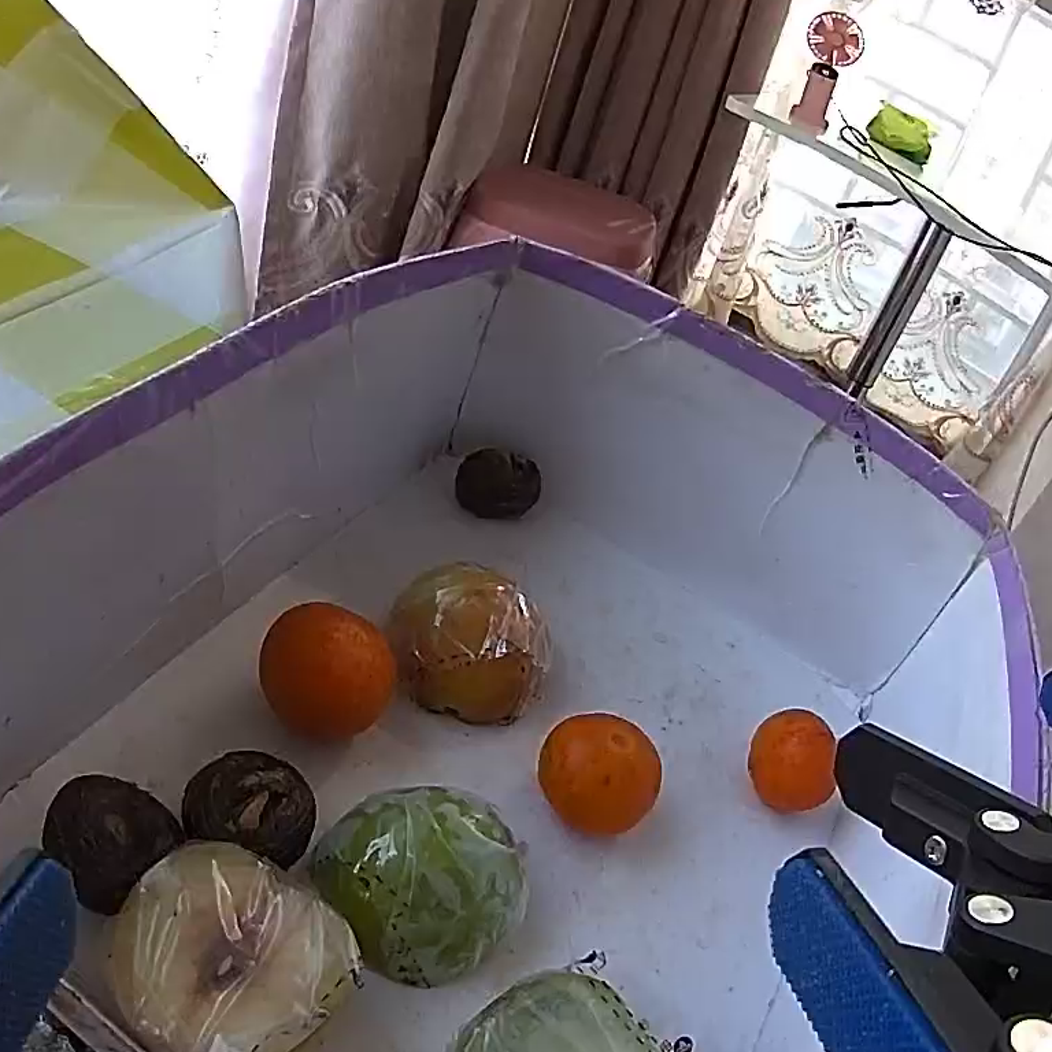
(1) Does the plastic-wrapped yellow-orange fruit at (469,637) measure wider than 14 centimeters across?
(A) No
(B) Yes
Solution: (A) No
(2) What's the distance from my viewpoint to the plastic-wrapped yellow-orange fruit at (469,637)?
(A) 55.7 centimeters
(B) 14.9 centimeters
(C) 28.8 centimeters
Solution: (C) 28.8 centimeters
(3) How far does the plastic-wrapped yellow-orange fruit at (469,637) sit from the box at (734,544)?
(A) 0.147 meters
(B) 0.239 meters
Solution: (A) 0.147 meters
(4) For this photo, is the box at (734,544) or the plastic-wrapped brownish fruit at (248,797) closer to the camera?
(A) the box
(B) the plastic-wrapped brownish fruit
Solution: (B) the plastic-wrapped brownish fruit
